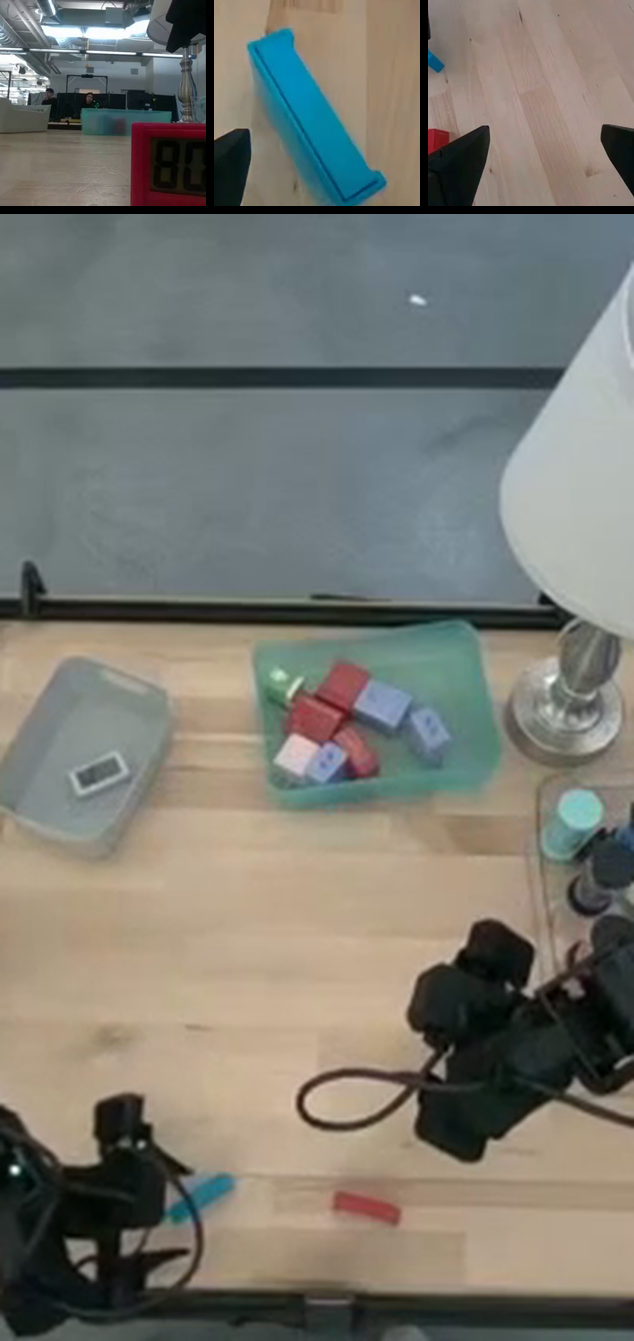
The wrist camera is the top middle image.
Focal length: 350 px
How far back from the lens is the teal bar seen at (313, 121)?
10.9 cm.
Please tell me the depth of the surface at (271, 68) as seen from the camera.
11.5 cm.
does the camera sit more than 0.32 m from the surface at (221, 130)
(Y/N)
N.
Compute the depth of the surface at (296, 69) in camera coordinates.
11.6 cm.
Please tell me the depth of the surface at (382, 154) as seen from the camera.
14.5 cm.
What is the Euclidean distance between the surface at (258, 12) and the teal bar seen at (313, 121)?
8.0 cm.
